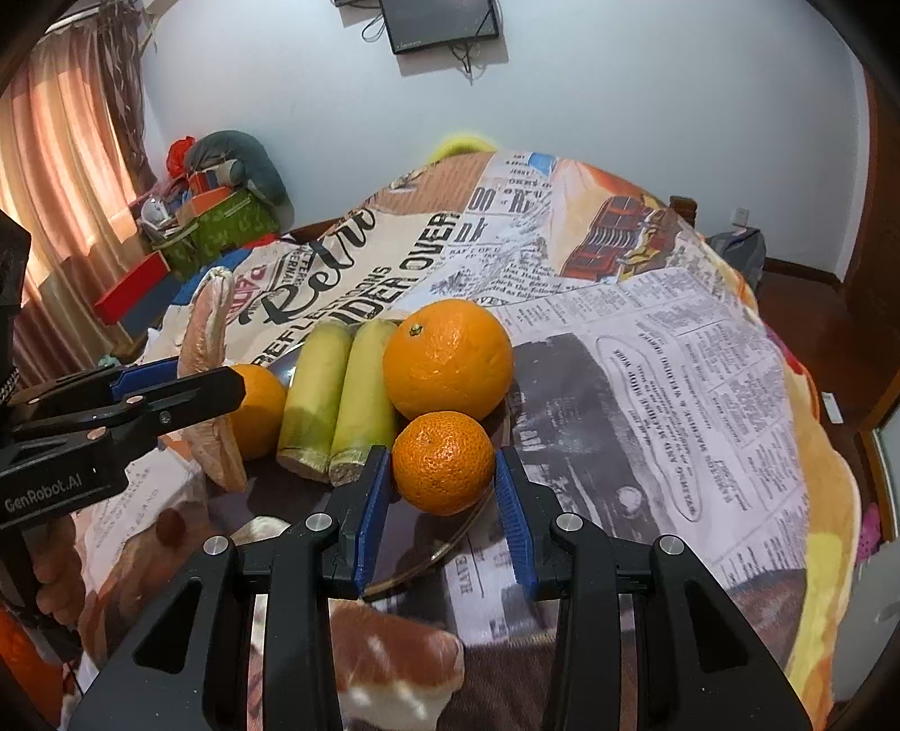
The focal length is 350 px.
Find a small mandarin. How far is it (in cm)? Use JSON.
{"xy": [443, 463], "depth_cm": 10.7}
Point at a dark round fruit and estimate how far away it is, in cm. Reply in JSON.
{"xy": [167, 527], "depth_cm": 16.0}
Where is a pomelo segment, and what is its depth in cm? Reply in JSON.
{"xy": [203, 330], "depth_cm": 11.3}
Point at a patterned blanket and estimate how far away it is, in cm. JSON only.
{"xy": [647, 366], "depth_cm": 19.2}
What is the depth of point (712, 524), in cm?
12.8
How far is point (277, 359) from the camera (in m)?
0.269
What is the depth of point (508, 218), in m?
0.418
